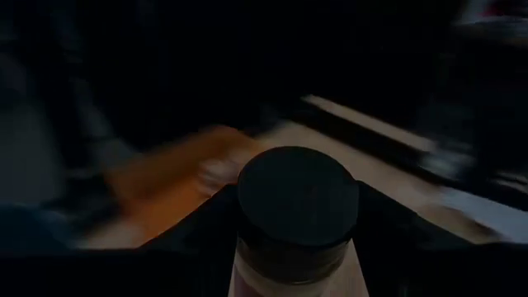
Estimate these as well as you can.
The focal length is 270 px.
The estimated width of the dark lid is 0.039 meters.
